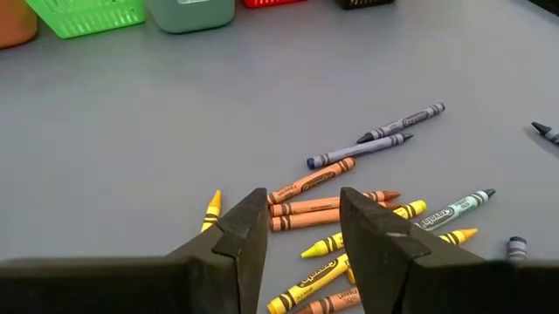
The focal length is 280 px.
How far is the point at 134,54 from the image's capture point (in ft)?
0.96

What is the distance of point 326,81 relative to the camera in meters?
0.27

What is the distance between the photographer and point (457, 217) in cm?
19.3

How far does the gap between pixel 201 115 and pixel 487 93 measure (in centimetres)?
26.8

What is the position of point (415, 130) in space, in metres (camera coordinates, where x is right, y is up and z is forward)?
(0.116, 0.022, 0.239)

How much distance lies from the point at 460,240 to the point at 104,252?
22.5cm

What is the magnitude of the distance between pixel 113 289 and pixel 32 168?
24.0 cm

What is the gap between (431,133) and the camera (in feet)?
0.78

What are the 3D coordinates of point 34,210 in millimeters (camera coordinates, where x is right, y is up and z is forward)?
(-166, -37, 191)

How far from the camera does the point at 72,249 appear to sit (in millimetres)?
175

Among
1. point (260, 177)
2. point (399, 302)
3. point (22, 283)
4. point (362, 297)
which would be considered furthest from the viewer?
point (260, 177)

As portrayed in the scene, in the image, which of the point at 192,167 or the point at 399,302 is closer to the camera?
the point at 399,302

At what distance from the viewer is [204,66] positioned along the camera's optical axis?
0.929 feet

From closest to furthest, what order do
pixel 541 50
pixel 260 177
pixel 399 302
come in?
pixel 399 302
pixel 260 177
pixel 541 50

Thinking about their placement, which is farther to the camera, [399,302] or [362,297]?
[362,297]

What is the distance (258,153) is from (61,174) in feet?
0.48

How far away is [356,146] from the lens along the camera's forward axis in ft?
0.73

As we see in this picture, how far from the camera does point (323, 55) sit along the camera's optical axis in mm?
298

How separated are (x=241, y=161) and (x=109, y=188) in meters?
0.10

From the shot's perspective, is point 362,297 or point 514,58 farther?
point 514,58

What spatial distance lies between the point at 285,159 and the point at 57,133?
0.19 metres

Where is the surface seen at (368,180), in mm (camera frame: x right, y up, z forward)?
(66, -18, 209)

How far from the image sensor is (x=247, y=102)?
0.26 m
